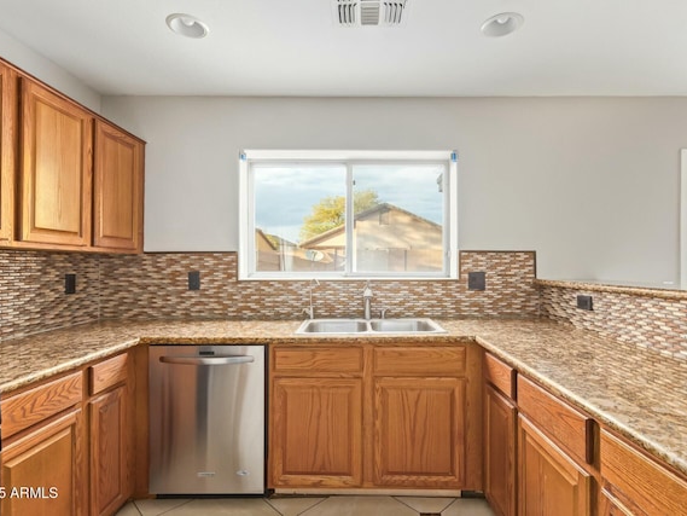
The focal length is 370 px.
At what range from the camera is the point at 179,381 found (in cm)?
193

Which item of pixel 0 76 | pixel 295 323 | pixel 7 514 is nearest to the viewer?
pixel 7 514

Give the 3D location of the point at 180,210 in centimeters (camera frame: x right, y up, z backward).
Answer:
(-109, 32, -256)

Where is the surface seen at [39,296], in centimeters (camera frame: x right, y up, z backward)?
(-167, -21, -213)

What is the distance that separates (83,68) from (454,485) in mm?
3065

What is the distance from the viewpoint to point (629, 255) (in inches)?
96.8

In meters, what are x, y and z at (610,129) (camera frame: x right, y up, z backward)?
(1.82, 0.87, -2.47)

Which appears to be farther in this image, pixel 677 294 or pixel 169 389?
pixel 169 389

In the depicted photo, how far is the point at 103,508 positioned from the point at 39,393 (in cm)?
72

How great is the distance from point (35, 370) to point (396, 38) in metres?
2.06

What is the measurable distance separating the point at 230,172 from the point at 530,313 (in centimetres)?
224

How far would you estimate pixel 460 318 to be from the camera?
245 cm

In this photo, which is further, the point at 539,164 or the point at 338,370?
the point at 539,164

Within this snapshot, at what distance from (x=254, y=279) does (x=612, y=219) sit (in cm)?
246

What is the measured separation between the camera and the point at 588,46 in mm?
1871

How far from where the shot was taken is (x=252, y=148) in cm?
256

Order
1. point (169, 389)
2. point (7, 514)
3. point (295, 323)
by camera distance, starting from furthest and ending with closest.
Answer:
1. point (295, 323)
2. point (169, 389)
3. point (7, 514)

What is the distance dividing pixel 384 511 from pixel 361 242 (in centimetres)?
161

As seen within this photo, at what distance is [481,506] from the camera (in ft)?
6.07

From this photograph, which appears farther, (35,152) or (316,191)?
(316,191)

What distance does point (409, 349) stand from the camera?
189 centimetres

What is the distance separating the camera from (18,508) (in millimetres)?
1303

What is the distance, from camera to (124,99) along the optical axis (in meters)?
2.57
